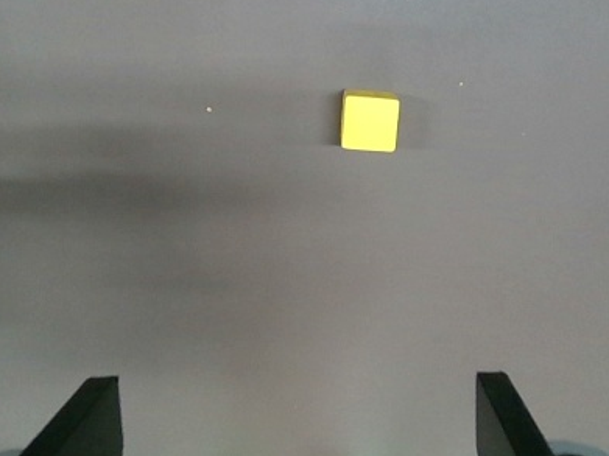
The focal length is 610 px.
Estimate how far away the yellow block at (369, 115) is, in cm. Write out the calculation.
True size ≈ 5.6 cm
Edges: (367, 151), (371, 91)
Size in pixels = √((371 − 367)² + (151 − 91)²) = 60 px
Distance from the camera = focal length × true size / size in pixels = 610 × 5.6 / 60 = 56.9 cm
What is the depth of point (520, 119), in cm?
59.9
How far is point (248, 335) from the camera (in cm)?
65.7
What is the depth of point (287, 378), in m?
0.673
